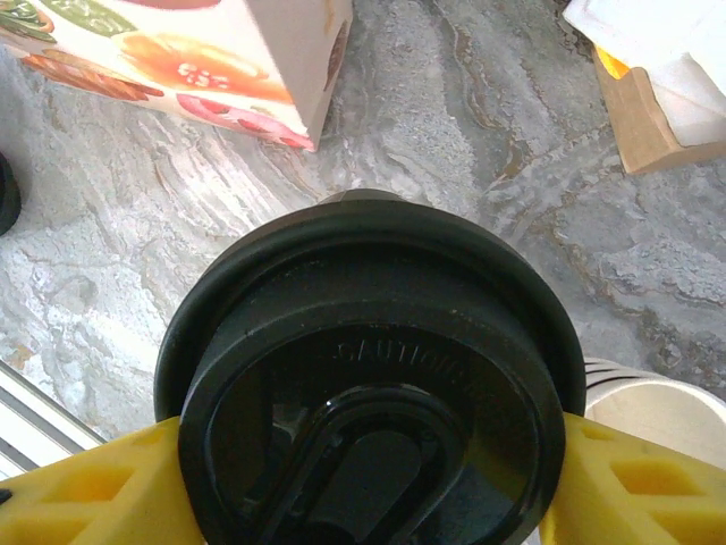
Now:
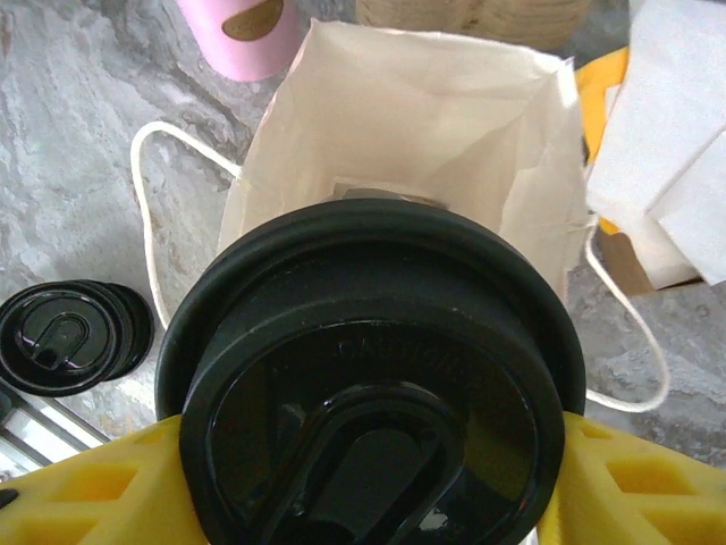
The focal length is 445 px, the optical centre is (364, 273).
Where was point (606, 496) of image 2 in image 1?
on the gripper
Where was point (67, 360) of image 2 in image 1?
out of view
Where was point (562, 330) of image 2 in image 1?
on the gripper
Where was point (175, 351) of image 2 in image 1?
on the gripper
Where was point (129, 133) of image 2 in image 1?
out of view
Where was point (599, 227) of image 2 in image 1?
[606, 76]
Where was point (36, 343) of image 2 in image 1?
out of view
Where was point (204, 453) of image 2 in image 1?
on the gripper
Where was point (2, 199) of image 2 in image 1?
out of view
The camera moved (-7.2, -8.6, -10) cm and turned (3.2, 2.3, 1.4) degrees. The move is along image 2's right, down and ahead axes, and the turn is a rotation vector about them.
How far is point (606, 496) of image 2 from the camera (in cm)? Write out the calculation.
In image 1: it moves with the camera, so can't triangulate
Depth ≈ 6.4 cm
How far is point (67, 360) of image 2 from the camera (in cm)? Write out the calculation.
In image 1: out of view, so can't triangulate
Depth ≈ 35.6 cm
